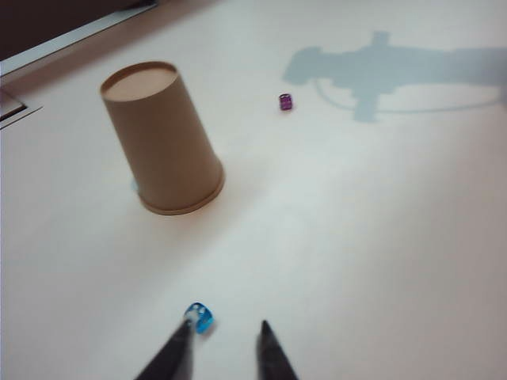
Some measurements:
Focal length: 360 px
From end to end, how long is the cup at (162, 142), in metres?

0.113 m.

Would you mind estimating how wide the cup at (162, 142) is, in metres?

0.058 m.

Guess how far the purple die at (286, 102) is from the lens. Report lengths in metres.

0.349 m.

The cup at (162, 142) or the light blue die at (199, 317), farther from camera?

The cup.

